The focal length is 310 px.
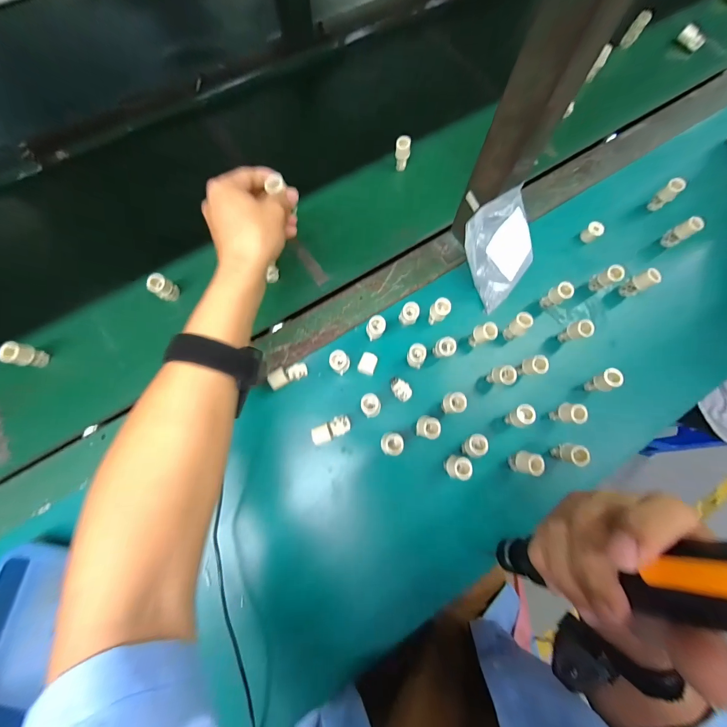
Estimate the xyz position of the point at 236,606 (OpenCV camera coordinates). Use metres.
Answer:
(-0.128, 0.245, 0.313)

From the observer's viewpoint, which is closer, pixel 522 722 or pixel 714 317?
pixel 522 722

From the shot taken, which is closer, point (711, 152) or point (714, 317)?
point (714, 317)

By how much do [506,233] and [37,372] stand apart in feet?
1.916

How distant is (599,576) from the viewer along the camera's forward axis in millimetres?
150

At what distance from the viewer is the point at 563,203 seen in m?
0.446

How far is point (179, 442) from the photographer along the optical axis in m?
0.199

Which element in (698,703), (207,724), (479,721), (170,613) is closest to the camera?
(207,724)

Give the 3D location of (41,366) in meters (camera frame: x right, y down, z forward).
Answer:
(-0.386, 0.004, 0.372)

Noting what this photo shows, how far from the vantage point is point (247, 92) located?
535mm

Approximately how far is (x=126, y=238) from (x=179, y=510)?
0.733 metres

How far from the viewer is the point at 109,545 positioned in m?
0.168

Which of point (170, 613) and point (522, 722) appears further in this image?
point (522, 722)

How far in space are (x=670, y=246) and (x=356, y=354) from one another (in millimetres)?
449

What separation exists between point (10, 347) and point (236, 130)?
1.617 ft

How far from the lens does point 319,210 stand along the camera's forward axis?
0.415 metres

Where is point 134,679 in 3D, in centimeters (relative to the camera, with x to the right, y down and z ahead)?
(-10.5, 14.5, 14.2)

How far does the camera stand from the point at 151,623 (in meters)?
0.168

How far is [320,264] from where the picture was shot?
17.02 inches

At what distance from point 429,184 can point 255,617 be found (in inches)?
24.26

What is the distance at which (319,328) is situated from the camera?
38.8 centimetres

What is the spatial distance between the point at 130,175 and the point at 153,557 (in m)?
0.756

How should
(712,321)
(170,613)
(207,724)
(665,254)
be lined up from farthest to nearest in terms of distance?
(665,254) > (712,321) > (170,613) > (207,724)
